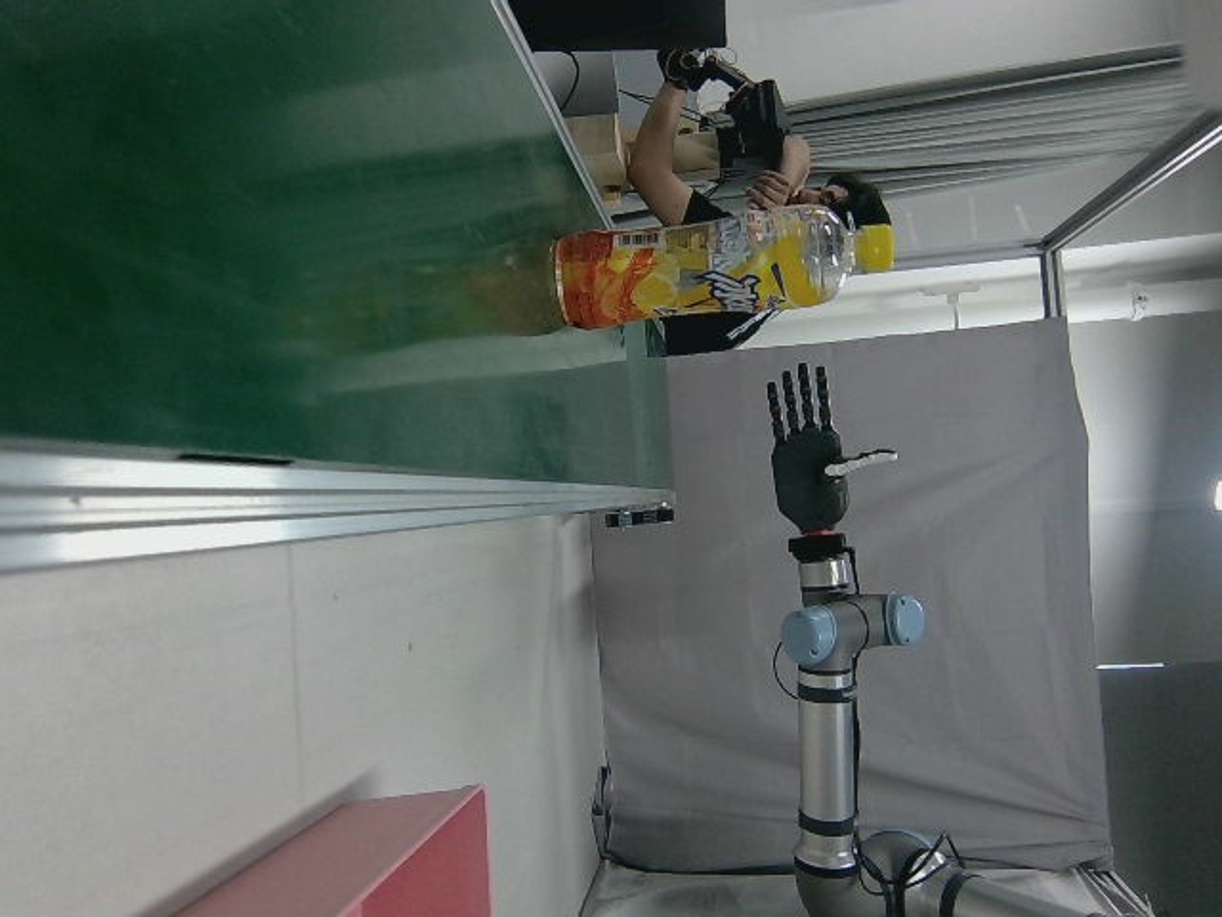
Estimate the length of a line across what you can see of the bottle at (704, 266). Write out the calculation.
True span ≈ 5.8 cm
Edges: (700, 224), (709, 311)
Apparent span = √((709 − 700)² + (311 − 224)²) = 87 px
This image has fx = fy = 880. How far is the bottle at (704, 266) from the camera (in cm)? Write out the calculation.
Depth = focal length × true span ÷ apparent span = 880 × 5.8 ÷ 87 = 58.7 cm
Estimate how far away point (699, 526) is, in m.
1.725
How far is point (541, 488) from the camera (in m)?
0.508
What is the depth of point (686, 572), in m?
1.730
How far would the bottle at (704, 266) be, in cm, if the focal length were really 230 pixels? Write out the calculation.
Depth = focal length × true span ÷ apparent span = 230 × 5.8 ÷ 87 = 15.3 cm
